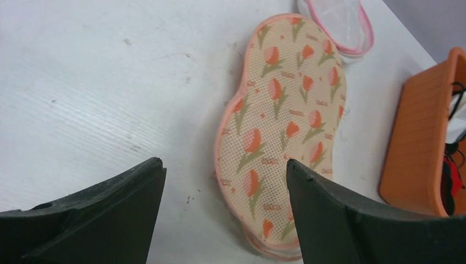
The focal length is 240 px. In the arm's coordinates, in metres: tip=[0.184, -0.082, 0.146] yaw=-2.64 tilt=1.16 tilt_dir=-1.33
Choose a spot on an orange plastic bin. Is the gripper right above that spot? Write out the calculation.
Orange plastic bin: at (411, 173)
Where the gripper would land: (165, 170)
Offset right in the picture ~ 0.399 m
Offset up in the picture ~ 0.006 m
Picture right, in the arm's axes = (cos(yaw), sin(yaw)) = (cos(-2.64), sin(-2.64)) = (-0.877, -0.481)
Picture up, in the arm's axes = (-sin(yaw), cos(yaw)) = (0.481, -0.877)
Move = offset right * picture right + offset up * picture up = 0.399 * (-0.877, -0.481) + 0.006 * (0.481, -0.877) = (-0.347, -0.197) m
Target = tip + move = (0.184, -0.082) + (-0.347, -0.197) = (-0.163, -0.279) m
Distance to move = sqrt((-0.347)**2 + (-0.197)**2) = 0.399 m
Lined up (within 0.02 m)? 0.399 >= 0.02, so no
